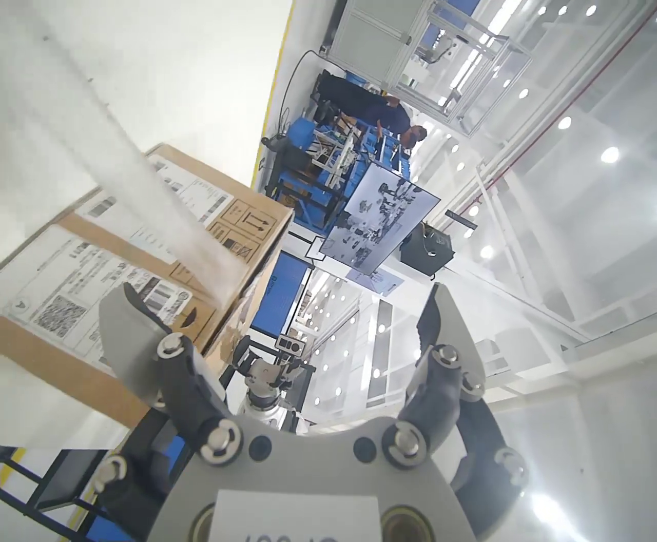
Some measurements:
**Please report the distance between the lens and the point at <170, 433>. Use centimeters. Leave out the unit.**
8

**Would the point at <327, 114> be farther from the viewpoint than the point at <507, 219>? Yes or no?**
No

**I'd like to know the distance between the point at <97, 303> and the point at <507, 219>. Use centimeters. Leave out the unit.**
580

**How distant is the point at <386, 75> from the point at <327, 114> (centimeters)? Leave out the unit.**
99

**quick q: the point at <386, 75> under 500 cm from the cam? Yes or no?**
Yes

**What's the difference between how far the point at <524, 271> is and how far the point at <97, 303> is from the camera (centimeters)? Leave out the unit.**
402

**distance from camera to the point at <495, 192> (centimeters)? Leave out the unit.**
467

